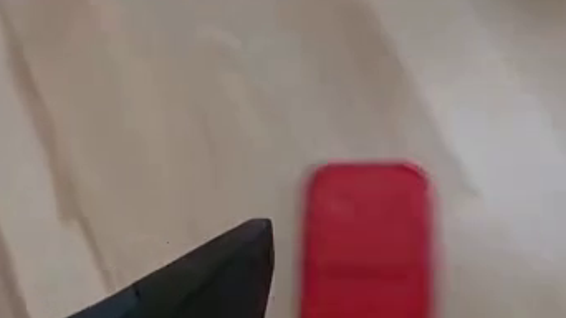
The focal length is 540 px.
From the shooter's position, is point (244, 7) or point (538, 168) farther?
point (244, 7)

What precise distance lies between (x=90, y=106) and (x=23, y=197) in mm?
60

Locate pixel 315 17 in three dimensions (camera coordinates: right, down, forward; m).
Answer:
(0.018, -0.077, 0.292)

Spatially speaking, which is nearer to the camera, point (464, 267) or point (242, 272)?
point (242, 272)

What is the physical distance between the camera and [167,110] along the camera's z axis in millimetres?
307

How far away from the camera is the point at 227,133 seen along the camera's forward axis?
11.57 inches

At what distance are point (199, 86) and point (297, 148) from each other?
0.217 feet

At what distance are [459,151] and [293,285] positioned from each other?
0.105 metres

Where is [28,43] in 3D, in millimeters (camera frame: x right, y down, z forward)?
(-145, -68, 342)

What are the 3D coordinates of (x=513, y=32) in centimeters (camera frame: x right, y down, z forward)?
(11.8, -6.5, 25.8)

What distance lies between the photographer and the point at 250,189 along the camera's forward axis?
28.4 centimetres

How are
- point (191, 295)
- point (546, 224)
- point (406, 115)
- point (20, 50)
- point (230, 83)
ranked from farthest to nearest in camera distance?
point (20, 50)
point (230, 83)
point (406, 115)
point (546, 224)
point (191, 295)

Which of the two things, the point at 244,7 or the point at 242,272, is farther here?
the point at 244,7

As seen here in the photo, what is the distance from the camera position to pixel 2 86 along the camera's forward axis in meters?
0.341

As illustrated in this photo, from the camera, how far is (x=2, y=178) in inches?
12.94

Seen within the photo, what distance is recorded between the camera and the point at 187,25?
314mm

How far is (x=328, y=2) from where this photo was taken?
291mm

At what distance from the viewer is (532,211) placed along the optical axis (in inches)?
9.43

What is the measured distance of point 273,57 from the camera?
0.967 ft

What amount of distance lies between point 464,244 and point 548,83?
0.298ft

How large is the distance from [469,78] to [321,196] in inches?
4.84

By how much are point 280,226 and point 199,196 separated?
0.154 feet

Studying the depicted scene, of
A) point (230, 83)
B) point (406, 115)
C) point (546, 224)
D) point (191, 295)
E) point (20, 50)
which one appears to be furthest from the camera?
point (20, 50)
